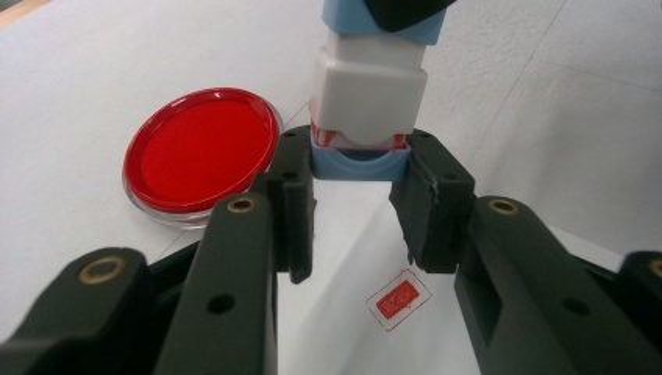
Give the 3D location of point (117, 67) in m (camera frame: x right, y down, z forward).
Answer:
(-0.147, -0.082, 0.233)

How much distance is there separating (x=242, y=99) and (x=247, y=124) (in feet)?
0.06

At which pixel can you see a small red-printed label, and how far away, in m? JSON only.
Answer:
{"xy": [398, 299], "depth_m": 0.124}

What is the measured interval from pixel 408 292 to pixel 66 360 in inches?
4.11

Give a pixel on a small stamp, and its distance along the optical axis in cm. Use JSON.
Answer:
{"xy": [367, 97], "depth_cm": 9.0}

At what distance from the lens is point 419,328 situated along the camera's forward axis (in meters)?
0.12

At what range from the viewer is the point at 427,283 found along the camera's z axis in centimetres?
12.6

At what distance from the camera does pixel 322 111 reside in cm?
9.1

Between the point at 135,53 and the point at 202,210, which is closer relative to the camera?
the point at 202,210

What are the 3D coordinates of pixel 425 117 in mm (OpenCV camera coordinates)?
(49, -35, 173)

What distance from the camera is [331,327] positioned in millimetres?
121

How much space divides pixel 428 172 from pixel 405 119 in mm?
19

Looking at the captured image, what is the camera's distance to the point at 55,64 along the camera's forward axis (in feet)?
0.80

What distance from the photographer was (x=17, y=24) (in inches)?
11.35

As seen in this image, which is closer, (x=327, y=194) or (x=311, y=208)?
(x=311, y=208)

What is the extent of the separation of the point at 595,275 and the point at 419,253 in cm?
3.7

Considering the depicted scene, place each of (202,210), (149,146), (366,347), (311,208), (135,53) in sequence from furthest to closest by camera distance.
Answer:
1. (135,53)
2. (149,146)
3. (202,210)
4. (366,347)
5. (311,208)

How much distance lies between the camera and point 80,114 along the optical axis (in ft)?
0.68

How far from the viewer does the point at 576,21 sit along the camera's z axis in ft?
0.66
